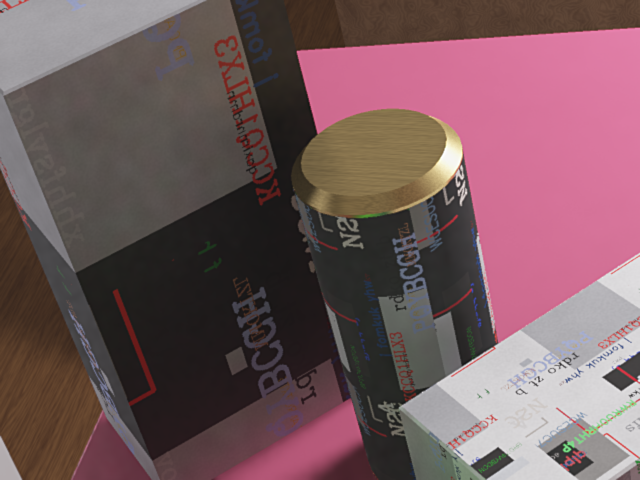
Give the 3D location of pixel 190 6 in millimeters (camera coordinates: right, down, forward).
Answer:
(-39, -71, 436)

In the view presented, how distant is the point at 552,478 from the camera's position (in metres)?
0.393

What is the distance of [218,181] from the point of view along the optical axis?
471mm

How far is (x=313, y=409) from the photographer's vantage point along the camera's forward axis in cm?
54.0

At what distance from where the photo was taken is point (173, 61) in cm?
44.1

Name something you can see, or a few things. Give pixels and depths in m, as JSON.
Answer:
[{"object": "can", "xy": [394, 264], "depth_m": 0.430}]

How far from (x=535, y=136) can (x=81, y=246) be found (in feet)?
0.891

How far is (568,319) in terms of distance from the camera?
44.1cm

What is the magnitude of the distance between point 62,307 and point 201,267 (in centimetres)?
7.1

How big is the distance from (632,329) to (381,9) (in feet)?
3.330

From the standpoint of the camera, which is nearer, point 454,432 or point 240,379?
point 454,432

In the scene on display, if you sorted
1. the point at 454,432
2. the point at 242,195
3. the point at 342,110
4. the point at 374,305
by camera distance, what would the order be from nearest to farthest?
the point at 454,432 < the point at 374,305 < the point at 242,195 < the point at 342,110

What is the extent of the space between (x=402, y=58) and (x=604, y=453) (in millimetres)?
374

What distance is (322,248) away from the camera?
17.24 inches

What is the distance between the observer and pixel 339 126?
45.1 centimetres

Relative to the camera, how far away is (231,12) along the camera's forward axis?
1.457 feet

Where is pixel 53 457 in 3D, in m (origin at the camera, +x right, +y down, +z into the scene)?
(-0.361, 0.295, 1.950)
